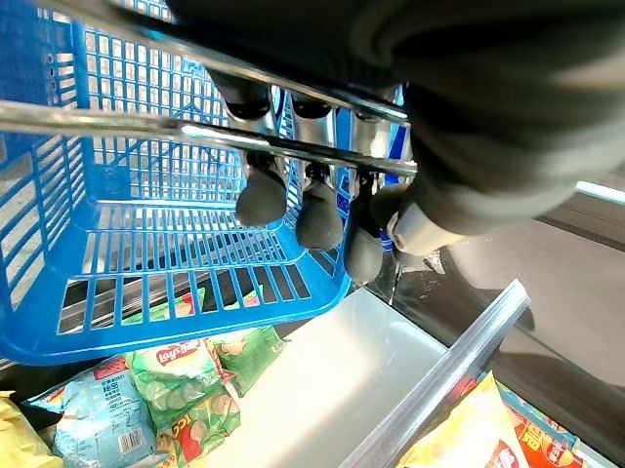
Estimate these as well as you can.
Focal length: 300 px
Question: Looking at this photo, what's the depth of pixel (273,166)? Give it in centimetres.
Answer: 12.0 cm

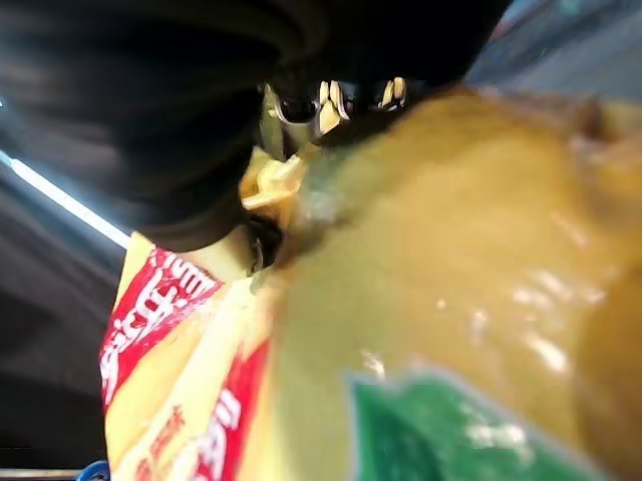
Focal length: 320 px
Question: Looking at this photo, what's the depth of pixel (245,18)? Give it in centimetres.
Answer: 7.5 cm

